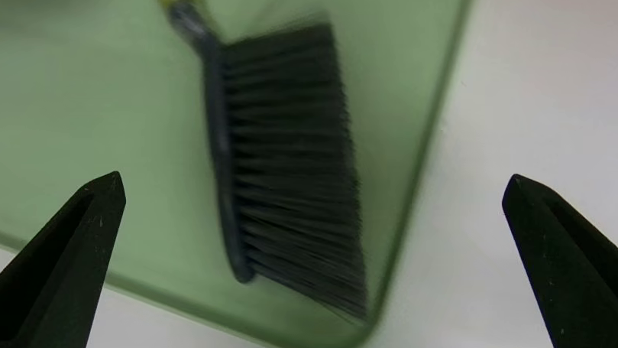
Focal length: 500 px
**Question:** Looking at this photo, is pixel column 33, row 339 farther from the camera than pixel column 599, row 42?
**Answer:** No

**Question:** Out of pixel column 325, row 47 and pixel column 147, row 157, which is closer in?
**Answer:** Pixel column 325, row 47

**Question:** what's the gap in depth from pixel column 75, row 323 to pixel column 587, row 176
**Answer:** Roughly 17.2 centimetres

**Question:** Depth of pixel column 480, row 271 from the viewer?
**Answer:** Roughly 25.8 centimetres

